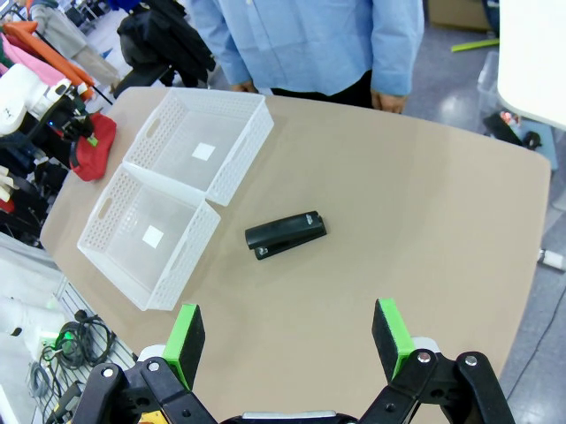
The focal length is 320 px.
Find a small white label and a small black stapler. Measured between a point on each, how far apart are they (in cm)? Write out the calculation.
Small white label: pixel (152, 238), depth ≈ 61.8 cm
Small black stapler: pixel (278, 236), depth ≈ 46.4 cm
Difference across the image ≈ 26.0 cm
Depth difference = 61.8 − 46.4 = 15.4 cm
Distance = √(difference across the image² + depth difference²) = √(26.0² + 15.4²) = 30.2 cm
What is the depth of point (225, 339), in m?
0.48
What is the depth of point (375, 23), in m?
0.48
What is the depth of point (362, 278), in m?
0.44
